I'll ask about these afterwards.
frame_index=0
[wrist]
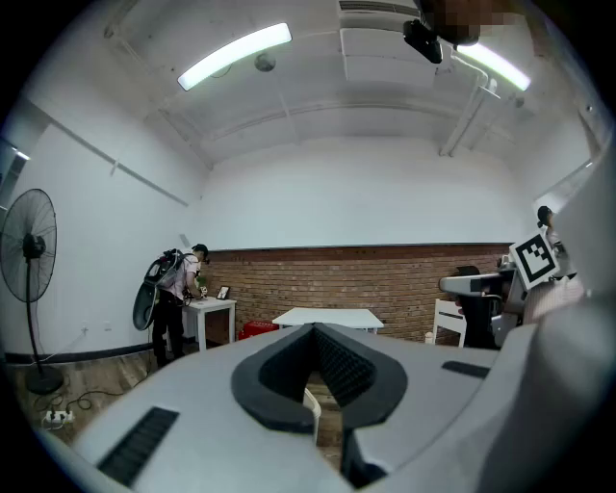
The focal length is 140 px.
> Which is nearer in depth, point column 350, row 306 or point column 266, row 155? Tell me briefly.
Point column 350, row 306 is in front.
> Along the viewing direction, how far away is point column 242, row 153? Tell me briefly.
Close to 7 feet.
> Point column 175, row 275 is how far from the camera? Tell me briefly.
Close to 4 feet.
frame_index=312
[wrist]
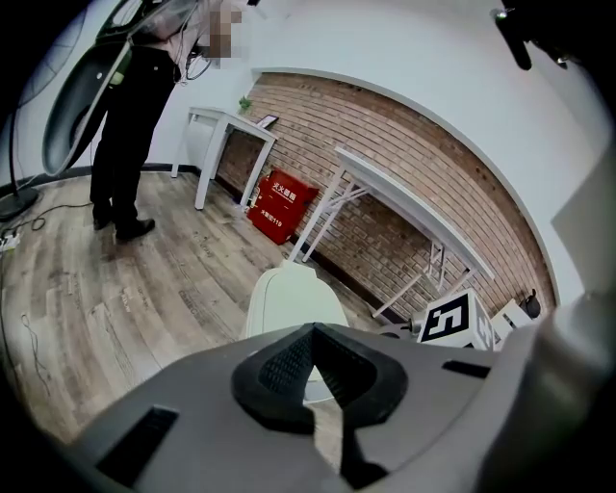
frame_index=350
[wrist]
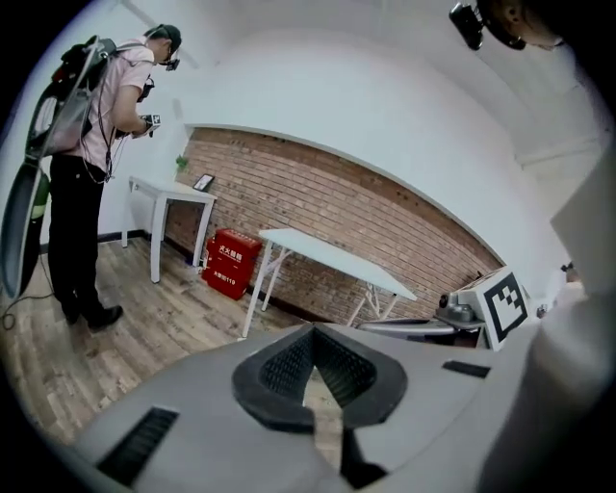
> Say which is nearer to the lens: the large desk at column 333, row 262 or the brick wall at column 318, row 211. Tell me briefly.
It looks like the large desk is nearer.
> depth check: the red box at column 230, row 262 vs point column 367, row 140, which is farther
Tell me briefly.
the red box at column 230, row 262
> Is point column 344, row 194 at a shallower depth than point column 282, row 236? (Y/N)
N
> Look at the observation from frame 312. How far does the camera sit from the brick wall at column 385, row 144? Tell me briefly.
Estimated at 3 feet.
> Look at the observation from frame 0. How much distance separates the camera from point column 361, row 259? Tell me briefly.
It's 5 feet away.
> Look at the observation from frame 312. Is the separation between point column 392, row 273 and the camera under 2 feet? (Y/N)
N
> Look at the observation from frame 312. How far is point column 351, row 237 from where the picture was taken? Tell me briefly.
4 feet.
